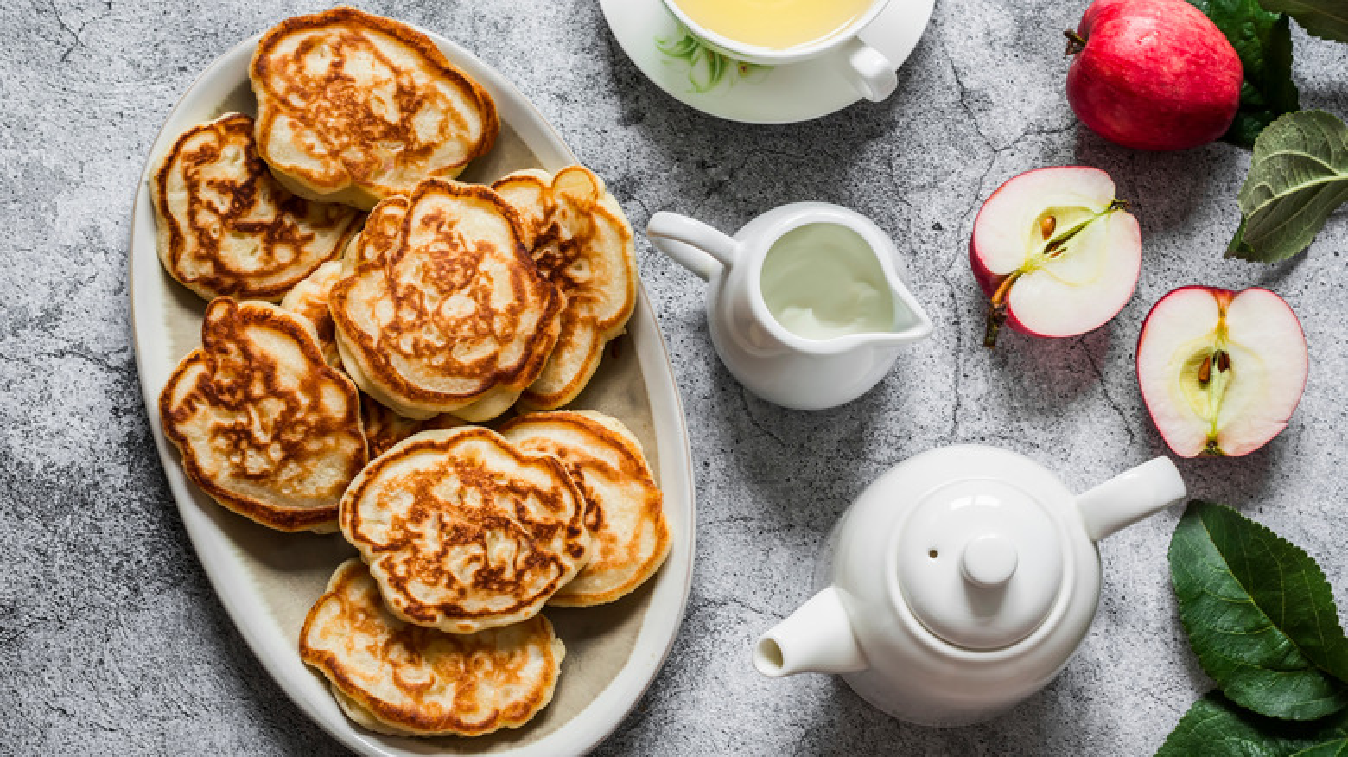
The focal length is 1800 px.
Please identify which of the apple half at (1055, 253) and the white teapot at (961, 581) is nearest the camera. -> the white teapot
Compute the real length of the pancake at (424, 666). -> around 0.104 metres
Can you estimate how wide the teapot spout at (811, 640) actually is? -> around 0.026 metres
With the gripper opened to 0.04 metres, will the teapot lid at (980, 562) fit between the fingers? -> no
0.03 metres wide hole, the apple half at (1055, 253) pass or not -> no
